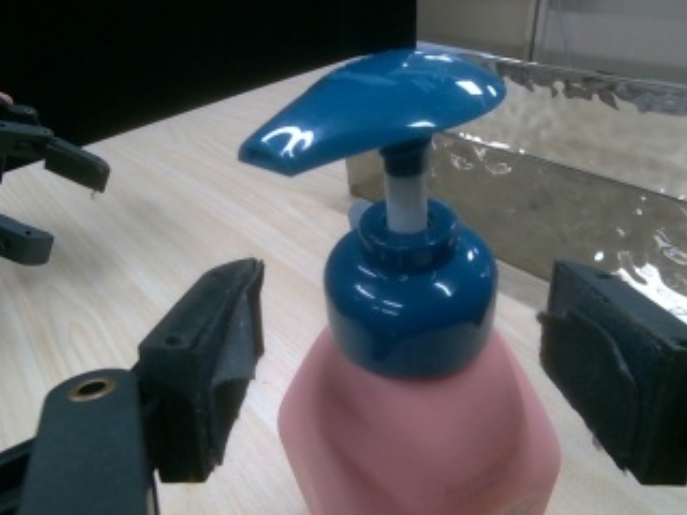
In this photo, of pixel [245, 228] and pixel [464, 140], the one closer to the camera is pixel [464, 140].
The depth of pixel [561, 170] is 23.1 centimeters.
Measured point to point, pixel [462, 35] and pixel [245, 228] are 176.4 centimeters apart.
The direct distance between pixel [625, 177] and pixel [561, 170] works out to 16.7 centimeters.
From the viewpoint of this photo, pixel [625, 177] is 35.5 centimeters away.
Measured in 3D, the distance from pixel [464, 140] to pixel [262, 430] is 18.9 centimeters.
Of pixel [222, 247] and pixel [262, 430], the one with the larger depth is pixel [222, 247].
